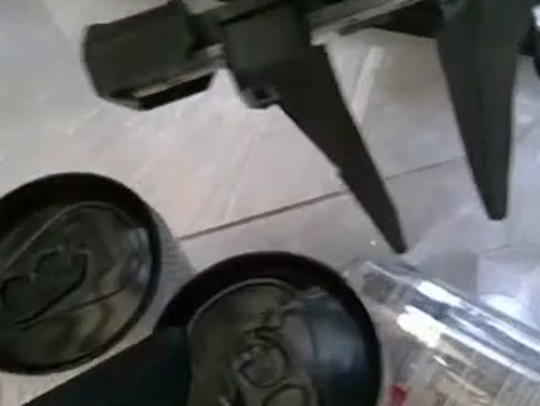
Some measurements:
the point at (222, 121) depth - 37.7 cm
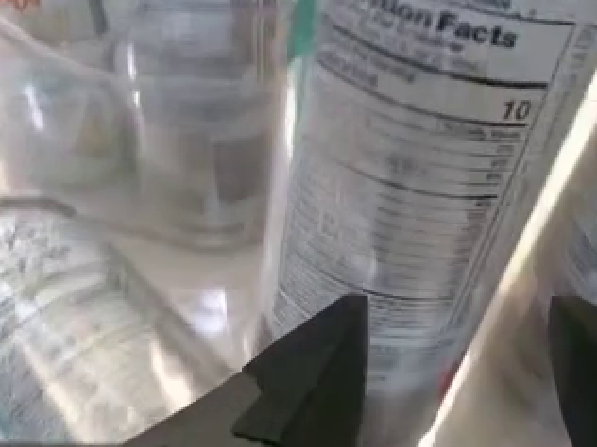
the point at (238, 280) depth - 22.5 cm
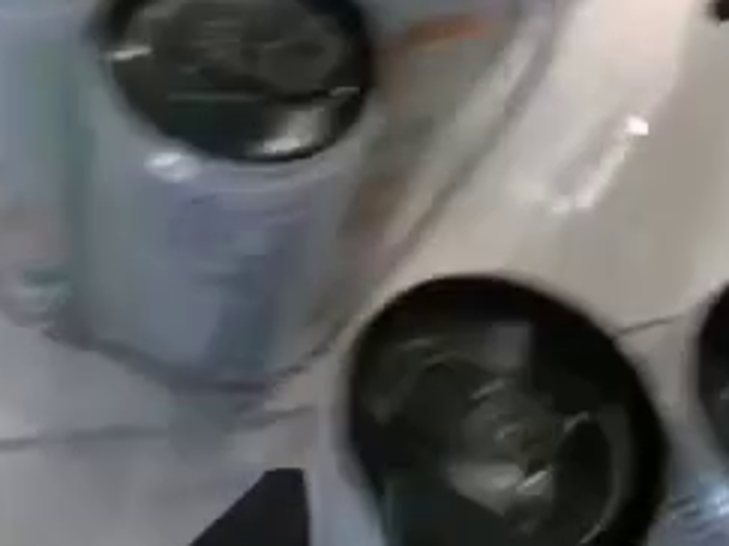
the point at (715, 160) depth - 40.1 cm
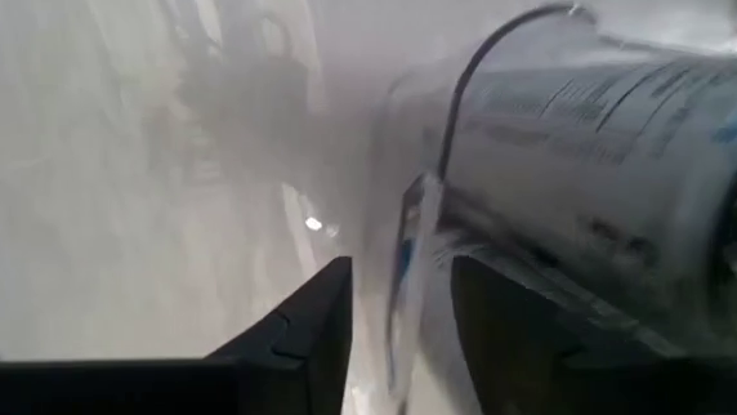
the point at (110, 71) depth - 17.9 cm
